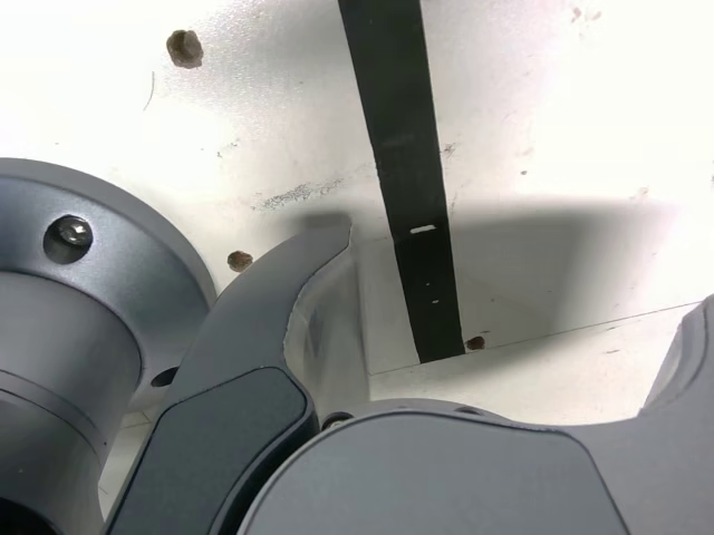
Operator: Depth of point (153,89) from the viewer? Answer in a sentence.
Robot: From the viewpoint of this photo, point (153,89) is 11.4 cm away.
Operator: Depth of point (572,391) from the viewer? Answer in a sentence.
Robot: From the viewpoint of this photo, point (572,391) is 21.5 cm away.
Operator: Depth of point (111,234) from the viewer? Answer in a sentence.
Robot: From the viewpoint of this photo, point (111,234) is 12.5 cm away.
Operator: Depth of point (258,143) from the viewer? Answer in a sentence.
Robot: From the viewpoint of this photo, point (258,143) is 12.5 cm away.
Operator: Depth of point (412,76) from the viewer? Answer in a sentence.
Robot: From the viewpoint of this photo, point (412,76) is 11.9 cm away.
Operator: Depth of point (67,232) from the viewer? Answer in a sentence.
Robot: From the viewpoint of this photo, point (67,232) is 12.1 cm away.
